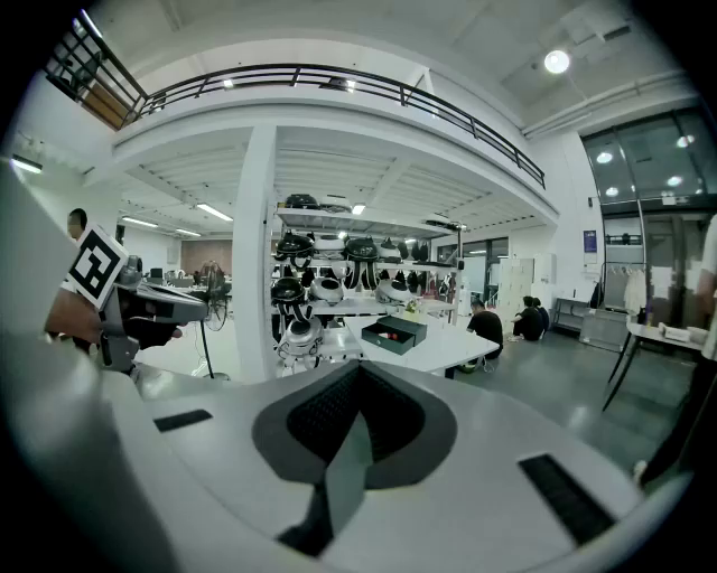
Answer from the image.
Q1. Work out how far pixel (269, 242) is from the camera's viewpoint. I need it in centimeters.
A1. 132.5cm.

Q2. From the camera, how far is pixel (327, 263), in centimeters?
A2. 142.6cm.

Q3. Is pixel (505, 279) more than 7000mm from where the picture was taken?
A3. Nope.

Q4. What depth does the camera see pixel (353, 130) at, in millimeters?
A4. 1314mm.

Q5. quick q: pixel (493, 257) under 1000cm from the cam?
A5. Yep.

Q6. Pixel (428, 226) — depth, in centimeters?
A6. 166.0cm.

